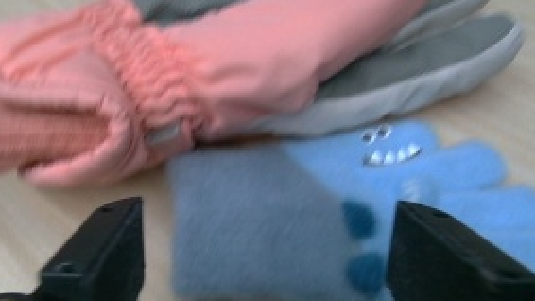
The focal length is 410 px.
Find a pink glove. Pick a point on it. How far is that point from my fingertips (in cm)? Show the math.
Where the fingertips would meet: at (258, 218), depth ≈ 11.2 cm
Pink glove: at (172, 84), depth ≈ 13.5 cm
Forward = object depth - fingertip depth = 13.5 - 11.2 = 2.3 cm
Right of the fingertips ≈ -2.6 cm
Down from the fingertips ≈ -4.3 cm
Straight-line distance = √(forward² + right² + down²) = √(2.3² + (-2.6)² + (-4.3)²) = 5.5 cm
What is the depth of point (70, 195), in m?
0.16
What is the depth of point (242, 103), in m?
0.14
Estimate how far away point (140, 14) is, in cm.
15.3
